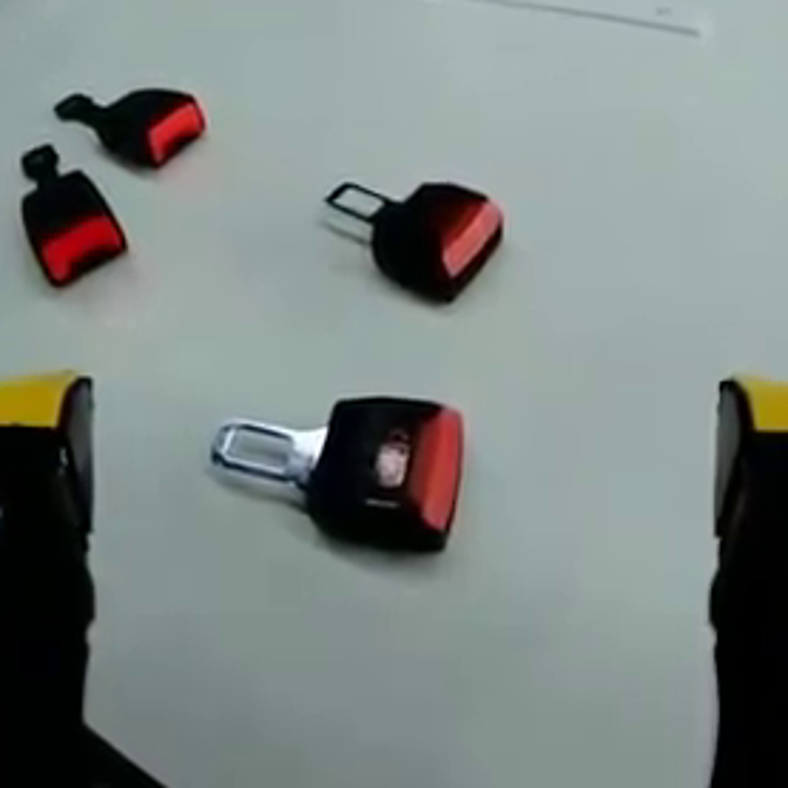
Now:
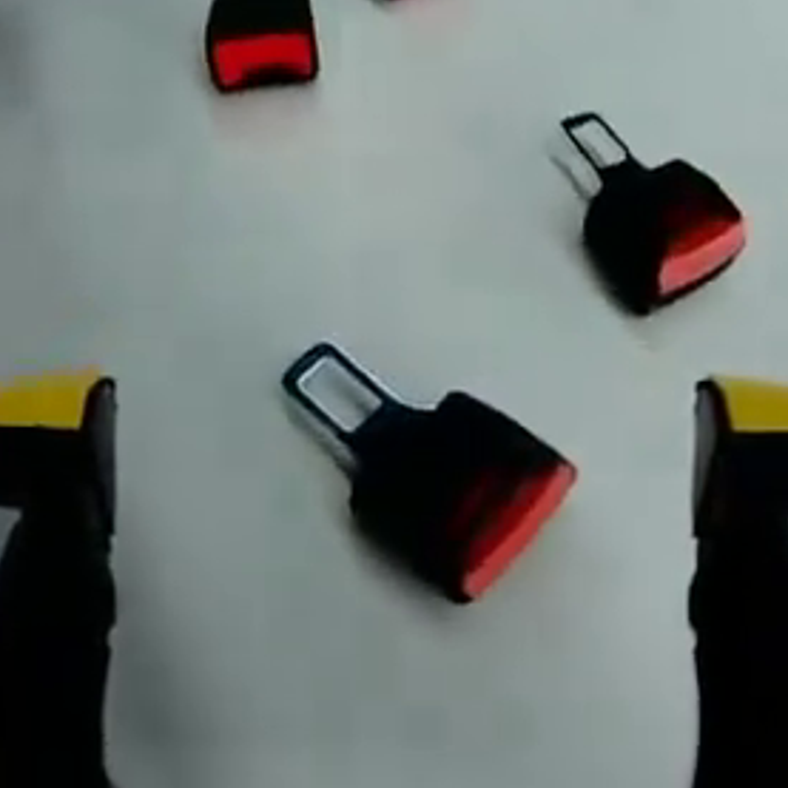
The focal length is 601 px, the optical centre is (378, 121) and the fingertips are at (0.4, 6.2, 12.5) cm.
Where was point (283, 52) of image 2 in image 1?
[95, 235]
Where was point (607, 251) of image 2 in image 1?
[399, 270]
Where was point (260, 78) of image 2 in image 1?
[84, 263]
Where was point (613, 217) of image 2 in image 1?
[393, 246]
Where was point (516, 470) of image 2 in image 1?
[411, 427]
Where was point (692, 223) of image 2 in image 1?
[452, 219]
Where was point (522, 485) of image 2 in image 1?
[421, 436]
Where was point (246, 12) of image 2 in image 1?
[53, 215]
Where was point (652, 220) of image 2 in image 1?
[418, 231]
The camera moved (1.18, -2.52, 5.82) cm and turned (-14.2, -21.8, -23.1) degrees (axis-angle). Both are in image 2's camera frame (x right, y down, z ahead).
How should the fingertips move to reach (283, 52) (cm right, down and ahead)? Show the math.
Match in image 1: (95, 235)
Lens distortion: too large to triangulate
Depth by eye ≈ 26.5 cm
Right of the camera = (x - centre x) * depth / focal length = (283 - 378) * 26.5 / 601 = -4.2 cm
Down from the camera = (y - centre y) * depth / focal length = (52 - 121) * 26.5 / 601 = -3.0 cm
Offset = (right, down, depth) - fingertips = (-4.2, -3.0, 26.5) - (0.4, 6.2, 12.5) = (-4.6, -9.2, 14.0) cm
Would closing now pinch that exact spot? no
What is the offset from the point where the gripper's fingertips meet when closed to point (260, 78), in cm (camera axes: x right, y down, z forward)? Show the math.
Match in image 1: (84, 263)
Lens distortion: too large to triangulate
Depth by eye ≈ 27.3 cm
Right of the camera = (x - centre x) * depth / focal length = (260 - 378) * 27.3 / 601 = -5.4 cm
Down from the camera = (y - centre y) * depth / focal length = (78 - 121) * 27.3 / 601 = -2.0 cm
Offset = (right, down, depth) - fingertips = (-5.4, -2.0, 27.3) - (0.4, 6.2, 12.5) = (-5.8, -8.2, 14.8) cm
Would closing now pinch that exact spot? no
